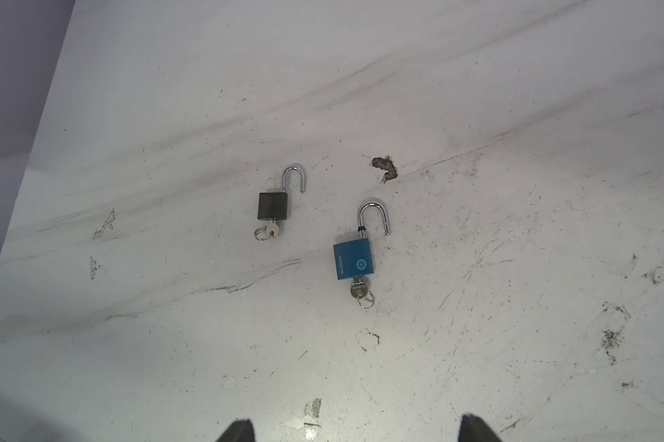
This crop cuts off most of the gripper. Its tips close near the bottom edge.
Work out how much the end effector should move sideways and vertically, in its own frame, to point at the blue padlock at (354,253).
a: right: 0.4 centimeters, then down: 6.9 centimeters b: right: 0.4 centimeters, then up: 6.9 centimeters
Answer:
a: right: 0.4 centimeters, then down: 6.9 centimeters
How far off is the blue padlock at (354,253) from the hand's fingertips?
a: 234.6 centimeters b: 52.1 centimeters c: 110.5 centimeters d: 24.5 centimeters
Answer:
d: 24.5 centimeters
